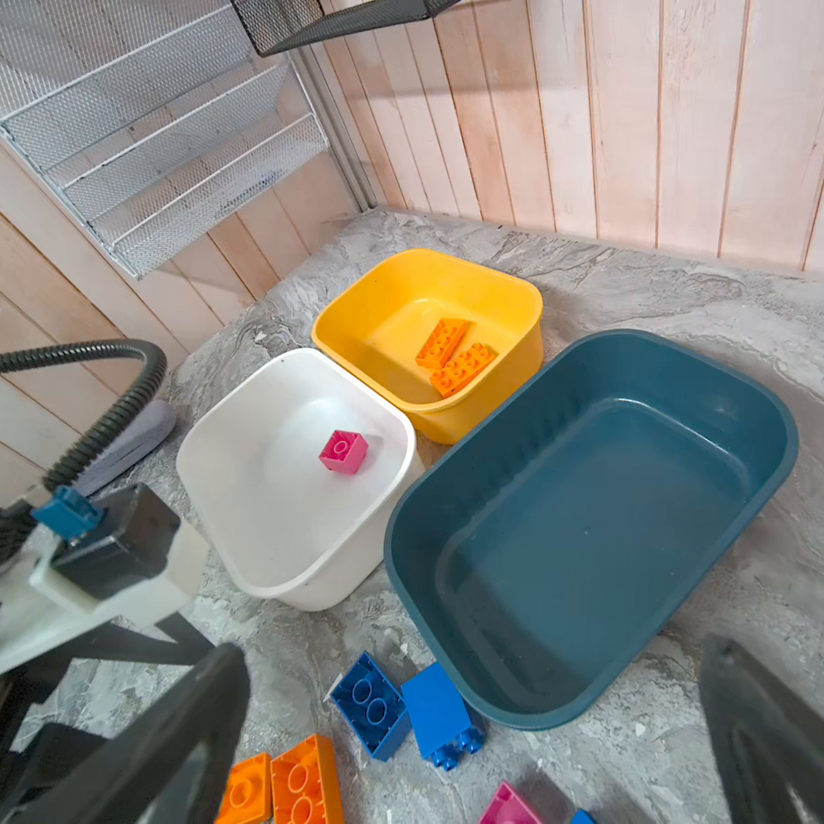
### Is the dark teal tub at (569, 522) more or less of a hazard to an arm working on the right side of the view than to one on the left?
more

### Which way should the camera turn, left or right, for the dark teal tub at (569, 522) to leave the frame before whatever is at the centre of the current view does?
left

